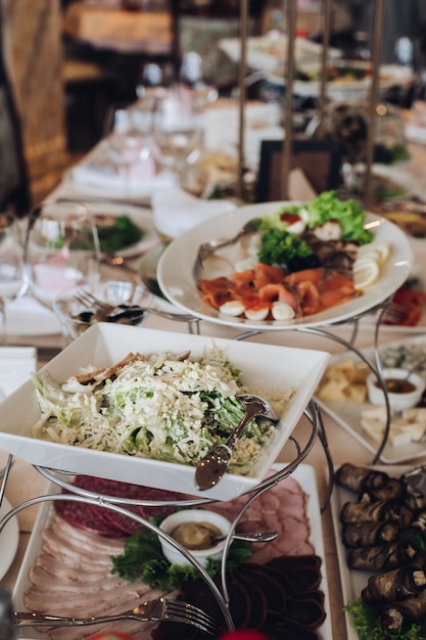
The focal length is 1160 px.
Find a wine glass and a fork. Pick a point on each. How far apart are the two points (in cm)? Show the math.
Wine glass: pixel (60, 249), depth ≈ 170.3 cm
Fork: pixel (136, 612), depth ≈ 109.7 cm
Difference across the image ≈ 40.9 cm
Depth difference = 170.3 − 109.7 = 60.6 cm
Straight-line distance = √(difference across the image² + depth difference²) = √(40.9² + 60.6²) = 73.1 cm
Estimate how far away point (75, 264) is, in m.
1.710
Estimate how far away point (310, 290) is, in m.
1.302
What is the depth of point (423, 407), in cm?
146.8
